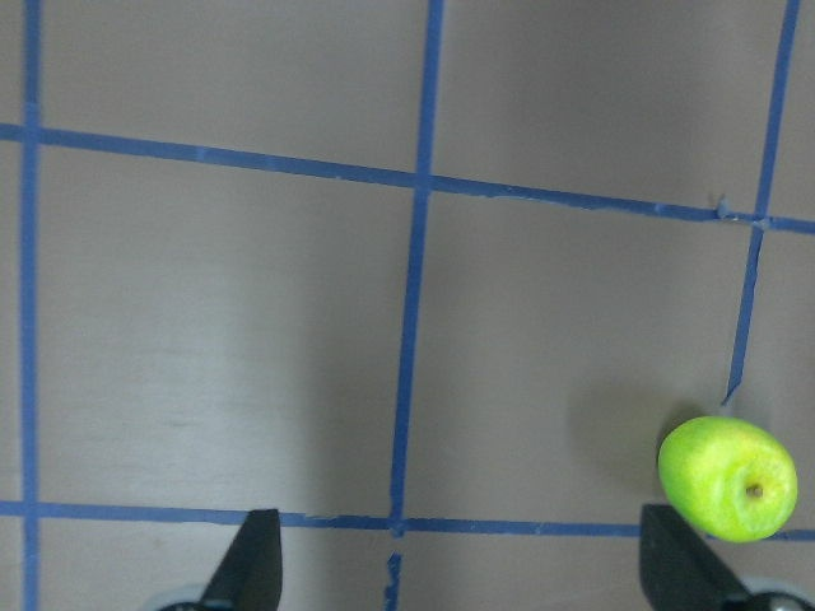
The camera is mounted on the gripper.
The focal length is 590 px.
Looking at this frame, how far are the fingertips from the green apple?
My estimate: 328 millimeters.
